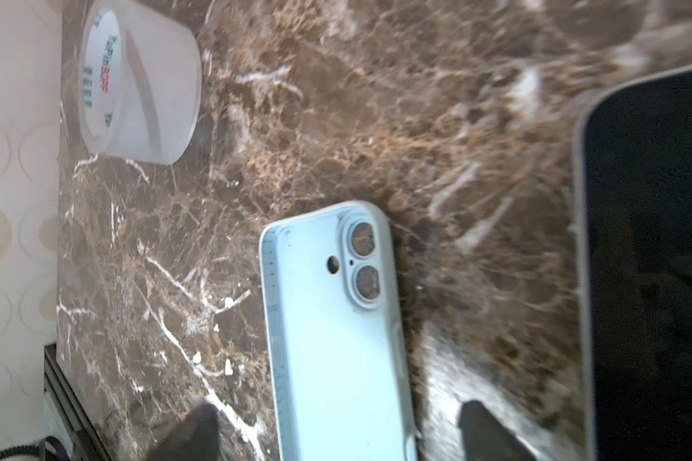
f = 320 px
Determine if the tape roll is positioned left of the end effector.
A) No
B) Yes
B
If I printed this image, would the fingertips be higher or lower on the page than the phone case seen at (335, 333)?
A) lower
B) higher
A
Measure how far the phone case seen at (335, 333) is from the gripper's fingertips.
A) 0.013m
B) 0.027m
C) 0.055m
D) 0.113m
C
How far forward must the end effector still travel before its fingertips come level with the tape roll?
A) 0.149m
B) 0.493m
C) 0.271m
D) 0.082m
A
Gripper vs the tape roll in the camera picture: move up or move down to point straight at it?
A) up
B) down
A
